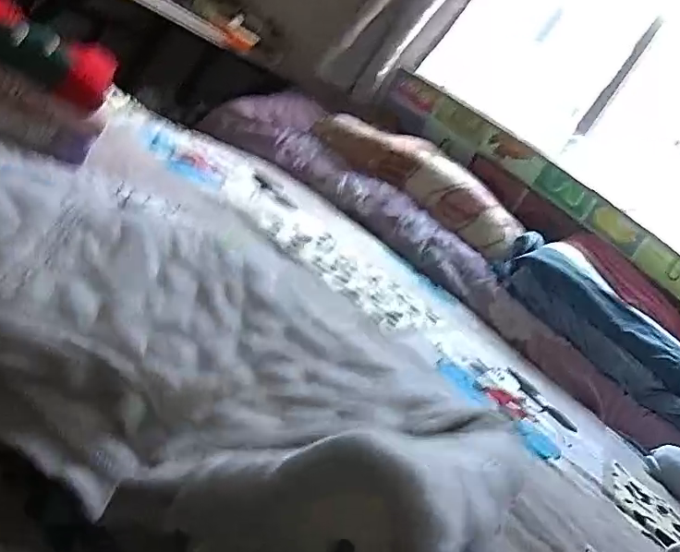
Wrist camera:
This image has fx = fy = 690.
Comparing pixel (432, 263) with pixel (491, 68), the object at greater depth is pixel (491, 68).
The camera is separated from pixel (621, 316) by 4 feet.
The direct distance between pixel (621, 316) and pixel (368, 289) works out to 2 feet.
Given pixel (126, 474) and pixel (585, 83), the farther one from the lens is pixel (585, 83).
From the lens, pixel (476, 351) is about 3 feet away.
